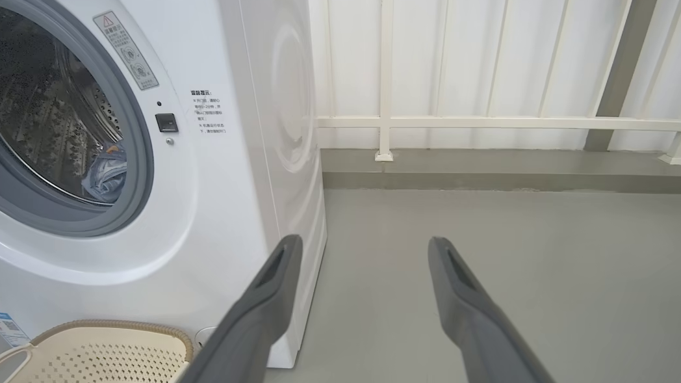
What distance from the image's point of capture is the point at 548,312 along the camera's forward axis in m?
0.63

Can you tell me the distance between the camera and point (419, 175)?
3.793ft

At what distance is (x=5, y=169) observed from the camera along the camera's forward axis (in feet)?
1.51

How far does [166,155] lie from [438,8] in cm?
96.5

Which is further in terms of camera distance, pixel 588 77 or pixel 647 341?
pixel 588 77

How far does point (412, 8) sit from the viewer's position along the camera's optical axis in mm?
997

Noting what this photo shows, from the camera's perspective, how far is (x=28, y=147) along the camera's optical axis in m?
0.51

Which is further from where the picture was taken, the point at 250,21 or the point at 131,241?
the point at 131,241

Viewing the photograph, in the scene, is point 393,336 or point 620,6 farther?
point 620,6

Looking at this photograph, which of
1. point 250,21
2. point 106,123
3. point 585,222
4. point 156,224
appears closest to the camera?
point 250,21

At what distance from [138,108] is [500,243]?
86.5cm

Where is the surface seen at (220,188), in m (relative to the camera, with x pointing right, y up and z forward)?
(-0.139, 0.004, 0.375)

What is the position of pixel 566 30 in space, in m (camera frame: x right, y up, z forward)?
(0.732, 0.524, 0.977)

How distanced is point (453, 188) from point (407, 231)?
0.36 metres

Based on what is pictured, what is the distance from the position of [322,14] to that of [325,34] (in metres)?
0.06

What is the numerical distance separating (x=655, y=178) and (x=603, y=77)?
39.7 centimetres

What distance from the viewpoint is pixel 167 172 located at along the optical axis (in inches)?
15.45

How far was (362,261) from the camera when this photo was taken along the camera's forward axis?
2.677 feet

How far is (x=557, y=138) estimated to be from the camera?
124.0 centimetres

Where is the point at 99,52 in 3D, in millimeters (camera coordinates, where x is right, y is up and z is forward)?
(-248, 143, 329)

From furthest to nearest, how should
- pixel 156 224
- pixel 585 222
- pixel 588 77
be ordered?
pixel 588 77
pixel 585 222
pixel 156 224

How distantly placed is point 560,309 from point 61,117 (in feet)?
3.50

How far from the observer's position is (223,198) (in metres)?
0.38
